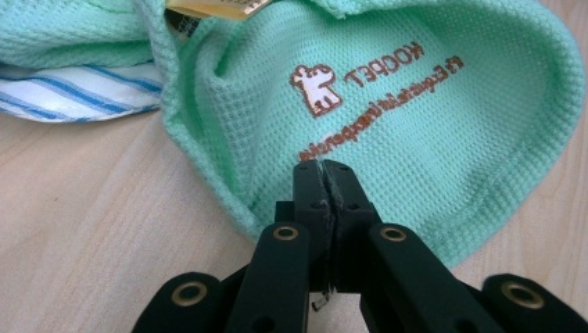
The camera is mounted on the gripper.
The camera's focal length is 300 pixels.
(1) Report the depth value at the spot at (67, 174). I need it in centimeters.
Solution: 11 centimeters from the camera.
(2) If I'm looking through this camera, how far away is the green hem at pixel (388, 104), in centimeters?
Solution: Approximately 12 centimeters.
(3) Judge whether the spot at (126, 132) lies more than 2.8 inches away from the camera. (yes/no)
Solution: yes
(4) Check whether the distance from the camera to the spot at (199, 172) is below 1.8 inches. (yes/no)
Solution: no
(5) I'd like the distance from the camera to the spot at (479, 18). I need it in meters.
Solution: Approximately 0.12 meters.
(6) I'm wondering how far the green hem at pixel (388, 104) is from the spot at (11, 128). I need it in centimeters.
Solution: approx 14 centimeters
